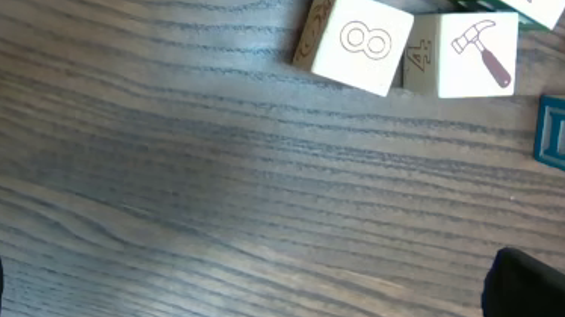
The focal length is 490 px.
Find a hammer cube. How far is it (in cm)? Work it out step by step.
Pixel: (460, 53)
Opposite edges: (461, 14), (461, 97)
Apparent size = 97 - 14 = 83 px
Actual size ~ 2.9 cm
Distance from the camera = focal length * actual size / apparent size = 490 * 2.9 / 83 = 17.1 cm
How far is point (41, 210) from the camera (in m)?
0.194
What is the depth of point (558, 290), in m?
0.074
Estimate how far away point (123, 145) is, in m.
0.194
